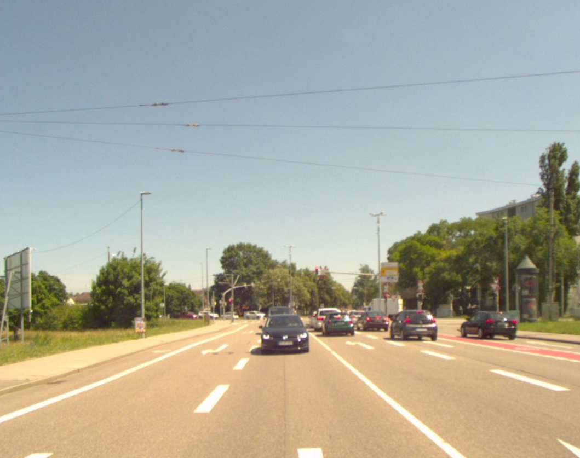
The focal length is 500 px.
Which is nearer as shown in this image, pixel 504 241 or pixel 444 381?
pixel 444 381

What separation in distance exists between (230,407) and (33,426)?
3.20 meters

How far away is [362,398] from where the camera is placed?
890 centimetres

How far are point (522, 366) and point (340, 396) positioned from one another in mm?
6485

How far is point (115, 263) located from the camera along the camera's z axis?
224 ft

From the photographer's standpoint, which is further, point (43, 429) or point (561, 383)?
point (561, 383)

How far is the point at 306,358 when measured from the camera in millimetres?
16706

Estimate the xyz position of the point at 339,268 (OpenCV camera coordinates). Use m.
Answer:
(5.17, 4.39, 53.75)

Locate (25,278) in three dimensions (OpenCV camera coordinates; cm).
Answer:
(-1809, 345, 3351)

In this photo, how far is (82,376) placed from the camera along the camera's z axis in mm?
13787

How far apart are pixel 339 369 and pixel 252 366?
296 cm

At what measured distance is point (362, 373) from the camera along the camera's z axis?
40.6ft

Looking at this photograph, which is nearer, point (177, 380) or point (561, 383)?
point (561, 383)

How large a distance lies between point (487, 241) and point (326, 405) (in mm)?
77072

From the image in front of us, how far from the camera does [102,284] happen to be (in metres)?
68.7

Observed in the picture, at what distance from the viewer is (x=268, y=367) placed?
1454 centimetres

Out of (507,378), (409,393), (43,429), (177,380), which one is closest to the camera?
(43,429)

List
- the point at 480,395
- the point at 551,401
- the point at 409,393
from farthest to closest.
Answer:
the point at 409,393
the point at 480,395
the point at 551,401

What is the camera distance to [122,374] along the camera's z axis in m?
14.0

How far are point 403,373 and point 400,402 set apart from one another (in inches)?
148

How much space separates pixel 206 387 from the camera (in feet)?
36.1

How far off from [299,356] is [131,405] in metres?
9.04

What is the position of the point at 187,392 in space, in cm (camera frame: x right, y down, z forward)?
(-228, 357, 1043)
